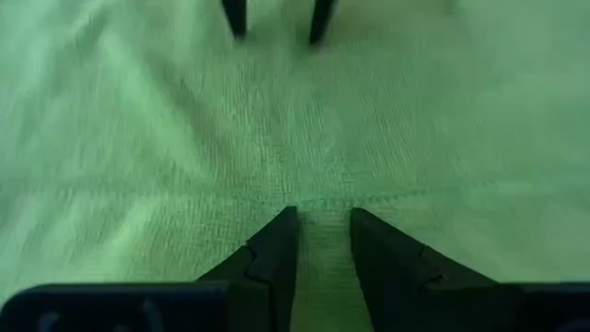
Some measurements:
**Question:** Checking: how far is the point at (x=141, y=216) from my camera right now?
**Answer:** 11.4 cm.

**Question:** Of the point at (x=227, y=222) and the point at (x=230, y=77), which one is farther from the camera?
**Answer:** The point at (x=230, y=77).

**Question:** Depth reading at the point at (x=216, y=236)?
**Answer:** 11.1 cm.

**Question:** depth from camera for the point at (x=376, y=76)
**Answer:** 14.3 cm.

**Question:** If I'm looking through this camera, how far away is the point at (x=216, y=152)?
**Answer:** 12.4 cm.

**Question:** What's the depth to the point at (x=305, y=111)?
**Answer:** 13.5 cm.

